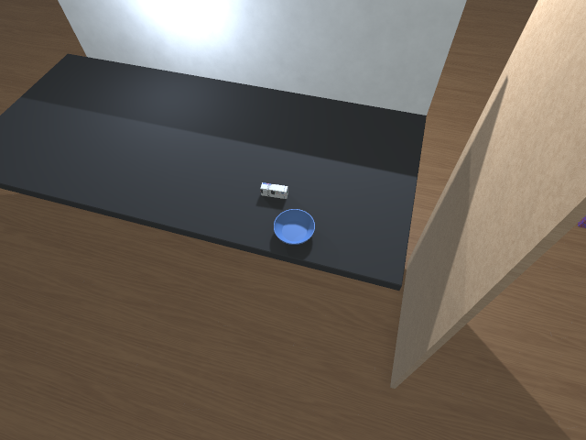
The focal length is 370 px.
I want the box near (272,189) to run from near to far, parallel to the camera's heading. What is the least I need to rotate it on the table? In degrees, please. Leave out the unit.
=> 77
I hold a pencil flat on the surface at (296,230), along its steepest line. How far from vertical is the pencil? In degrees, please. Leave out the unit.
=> 90
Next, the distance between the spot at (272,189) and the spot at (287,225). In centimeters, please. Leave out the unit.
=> 10.6
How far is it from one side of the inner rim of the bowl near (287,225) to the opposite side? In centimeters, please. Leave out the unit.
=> 9.7
